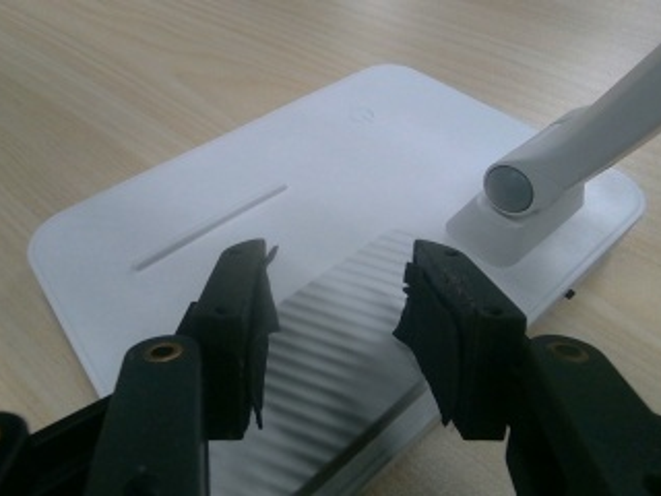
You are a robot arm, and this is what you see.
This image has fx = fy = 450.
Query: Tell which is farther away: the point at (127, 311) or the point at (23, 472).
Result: the point at (127, 311)
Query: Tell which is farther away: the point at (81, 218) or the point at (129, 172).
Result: the point at (129, 172)
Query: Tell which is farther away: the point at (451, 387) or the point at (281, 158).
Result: the point at (281, 158)
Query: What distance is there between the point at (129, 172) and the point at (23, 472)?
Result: 141 mm
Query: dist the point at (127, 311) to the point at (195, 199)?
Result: 43 mm
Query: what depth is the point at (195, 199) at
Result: 146 mm
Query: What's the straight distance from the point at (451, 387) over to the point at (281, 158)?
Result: 107 mm
